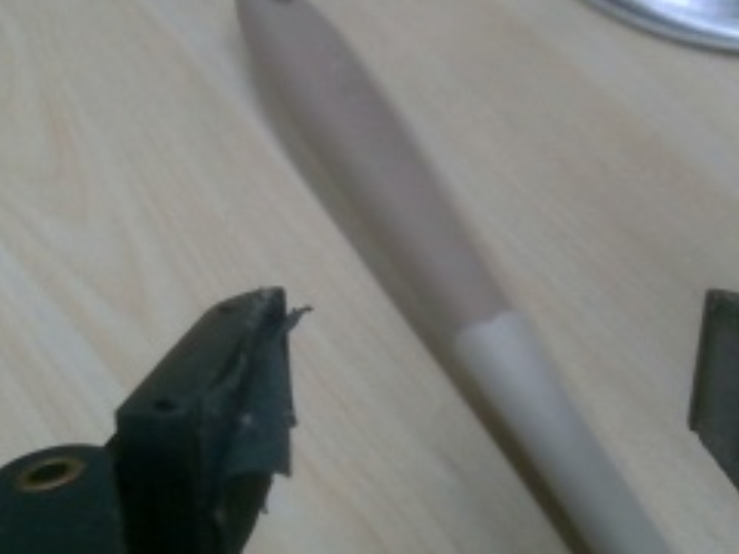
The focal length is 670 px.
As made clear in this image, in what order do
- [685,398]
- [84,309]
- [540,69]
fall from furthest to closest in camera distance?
1. [540,69]
2. [84,309]
3. [685,398]

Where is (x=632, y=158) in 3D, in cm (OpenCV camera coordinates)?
(6.8, -3.1, 16.8)

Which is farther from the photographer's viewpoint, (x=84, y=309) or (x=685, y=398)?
(x=84, y=309)

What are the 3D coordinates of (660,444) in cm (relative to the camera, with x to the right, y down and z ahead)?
(6.2, 3.6, 13.7)

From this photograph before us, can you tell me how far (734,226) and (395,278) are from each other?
84 mm

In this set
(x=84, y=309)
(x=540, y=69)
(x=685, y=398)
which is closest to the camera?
(x=685, y=398)

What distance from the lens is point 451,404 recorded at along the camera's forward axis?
0.145 metres

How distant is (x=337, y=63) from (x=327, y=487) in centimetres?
10.7

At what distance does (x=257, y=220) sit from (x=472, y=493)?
0.272 feet

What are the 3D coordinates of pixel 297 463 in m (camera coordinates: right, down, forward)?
(-0.015, 0.039, 0.142)

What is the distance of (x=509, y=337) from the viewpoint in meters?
0.144

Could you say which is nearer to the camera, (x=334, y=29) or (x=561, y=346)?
(x=561, y=346)

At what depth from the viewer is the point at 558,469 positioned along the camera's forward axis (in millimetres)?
132

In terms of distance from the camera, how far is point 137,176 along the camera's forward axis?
0.579 feet

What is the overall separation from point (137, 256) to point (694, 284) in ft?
0.437

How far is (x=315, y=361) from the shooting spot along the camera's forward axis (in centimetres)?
15.1

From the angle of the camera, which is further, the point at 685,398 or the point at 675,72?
the point at 675,72

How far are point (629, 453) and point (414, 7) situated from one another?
0.447 feet

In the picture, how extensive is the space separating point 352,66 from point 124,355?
0.302ft

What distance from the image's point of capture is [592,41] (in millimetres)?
185

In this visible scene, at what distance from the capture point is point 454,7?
0.194 m

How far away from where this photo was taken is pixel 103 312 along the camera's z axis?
6.33 inches

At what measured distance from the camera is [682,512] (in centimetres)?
13.1
